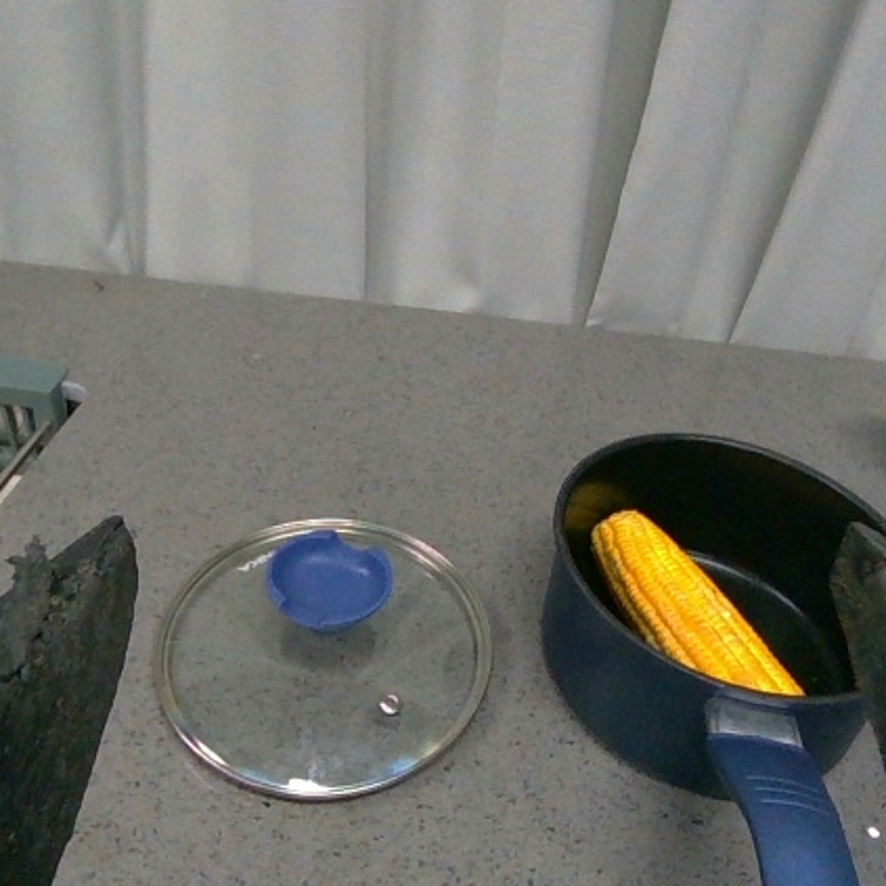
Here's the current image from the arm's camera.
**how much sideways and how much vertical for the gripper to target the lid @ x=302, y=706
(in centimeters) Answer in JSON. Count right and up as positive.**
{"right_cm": -5.6, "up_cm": -25.6}

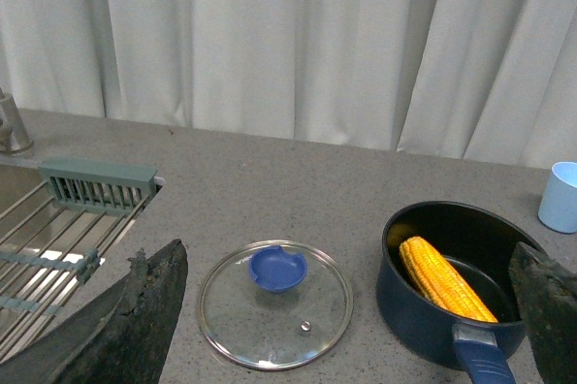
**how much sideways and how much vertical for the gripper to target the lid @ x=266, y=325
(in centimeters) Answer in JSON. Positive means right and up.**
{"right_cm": -5.4, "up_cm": -25.6}

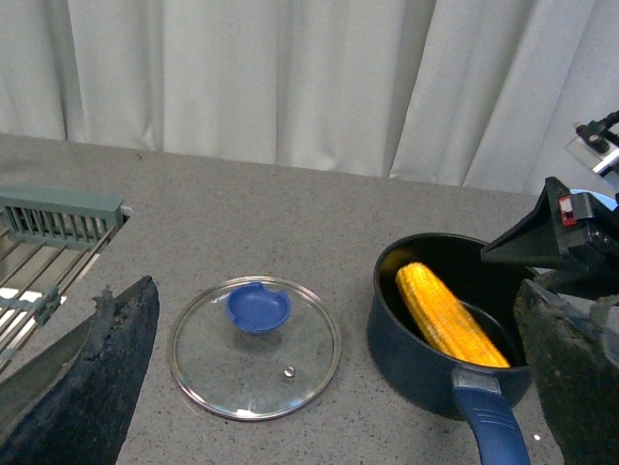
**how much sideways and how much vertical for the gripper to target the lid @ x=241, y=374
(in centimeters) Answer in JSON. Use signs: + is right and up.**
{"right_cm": -5.8, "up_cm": -25.5}

